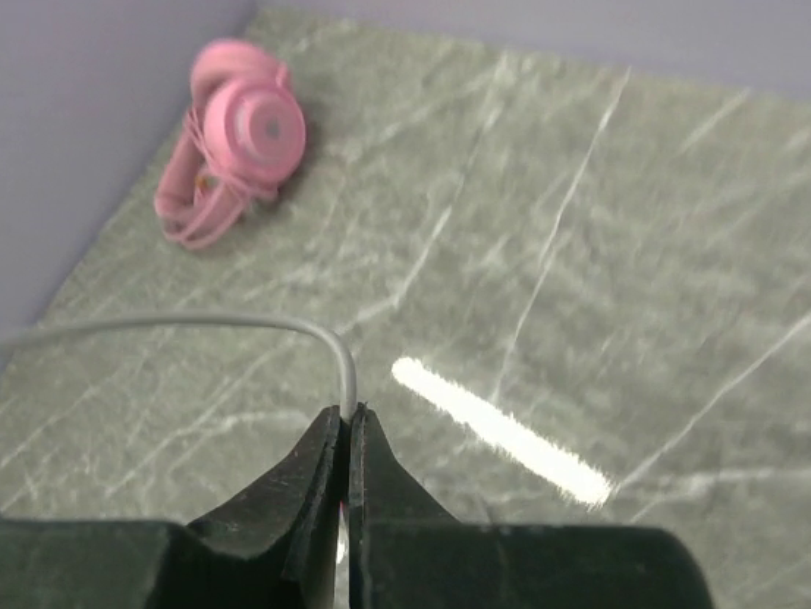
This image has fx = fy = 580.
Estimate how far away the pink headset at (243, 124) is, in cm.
59.4
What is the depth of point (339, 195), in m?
0.581
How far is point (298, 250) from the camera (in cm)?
58.1
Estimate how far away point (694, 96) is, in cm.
43.8
